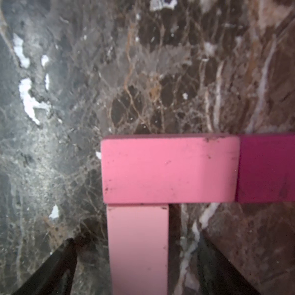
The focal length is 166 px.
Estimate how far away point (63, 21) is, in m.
0.077
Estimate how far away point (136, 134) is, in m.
0.084
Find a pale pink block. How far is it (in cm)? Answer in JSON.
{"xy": [139, 257], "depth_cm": 8.3}
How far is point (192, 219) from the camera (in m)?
0.094
